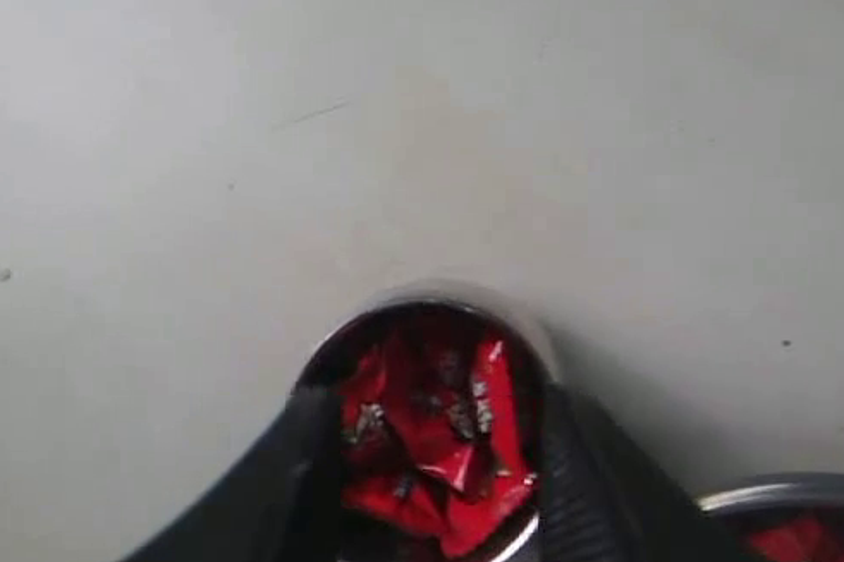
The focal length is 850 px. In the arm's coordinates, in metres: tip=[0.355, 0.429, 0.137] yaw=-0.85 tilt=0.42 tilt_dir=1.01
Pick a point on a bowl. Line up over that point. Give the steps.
Bowl: pixel (384, 557)
Where the gripper would land: (482, 369)
Offset right in the image ≈ -0.022 m
Offset up in the image ≈ -0.042 m
Image right, in the arm's axes = (cos(yaw), sin(yaw)) = (cos(-0.85), sin(-0.85)) = (0.660, -0.751)
Image up, in the arm's axes = (-sin(yaw), cos(yaw)) = (0.751, 0.660)
Move = offset right × image right + offset up × image up = -0.022 × (0.660, -0.751) + (-0.042) × (0.751, 0.660) = (-0.046, -0.011) m
Target = tip + move = (0.355, 0.429) + (-0.046, -0.011) = (0.309, 0.418) m
Length of the move = √((-0.046)² + (-0.011)²) = 0.047 m
Already lined up (within 0.02 m)? 0.047 ≥ 0.02, so no
